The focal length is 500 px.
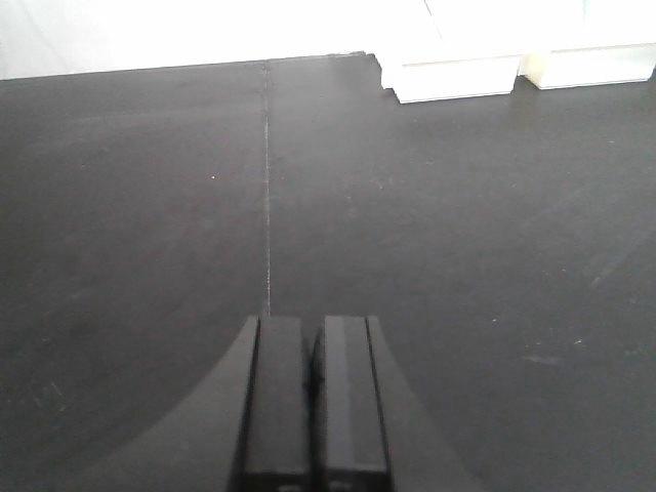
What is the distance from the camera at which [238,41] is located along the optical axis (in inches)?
29.11

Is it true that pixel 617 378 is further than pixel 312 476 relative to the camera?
Yes

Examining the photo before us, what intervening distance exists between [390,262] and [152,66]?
54.8cm

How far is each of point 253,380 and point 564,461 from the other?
20.9 centimetres

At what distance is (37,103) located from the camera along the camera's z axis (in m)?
0.647

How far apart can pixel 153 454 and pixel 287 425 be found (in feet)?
0.072

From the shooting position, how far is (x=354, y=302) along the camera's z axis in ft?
1.049

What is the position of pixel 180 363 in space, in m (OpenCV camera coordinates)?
(-0.076, 0.079, 0.287)

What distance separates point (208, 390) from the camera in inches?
3.33

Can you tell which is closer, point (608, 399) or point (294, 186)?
point (608, 399)

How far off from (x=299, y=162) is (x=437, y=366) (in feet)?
0.841

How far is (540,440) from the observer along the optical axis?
24.3 centimetres

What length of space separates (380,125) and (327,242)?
20.5cm

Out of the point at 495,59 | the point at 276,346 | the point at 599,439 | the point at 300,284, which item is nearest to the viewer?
the point at 276,346

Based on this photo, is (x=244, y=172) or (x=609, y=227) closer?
(x=609, y=227)

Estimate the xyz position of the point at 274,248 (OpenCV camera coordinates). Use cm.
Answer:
(-3.2, 1.9, 38.4)

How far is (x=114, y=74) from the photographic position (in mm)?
741

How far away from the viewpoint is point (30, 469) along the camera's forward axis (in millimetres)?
246

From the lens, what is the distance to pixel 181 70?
2.431 feet

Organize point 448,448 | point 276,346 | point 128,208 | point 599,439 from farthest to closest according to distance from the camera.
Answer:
1. point 128,208
2. point 599,439
3. point 276,346
4. point 448,448

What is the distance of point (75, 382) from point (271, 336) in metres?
0.231

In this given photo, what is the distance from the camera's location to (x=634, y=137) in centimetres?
47.7

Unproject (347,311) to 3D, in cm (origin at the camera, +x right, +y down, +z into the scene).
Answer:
(2.0, 5.5, 31.5)
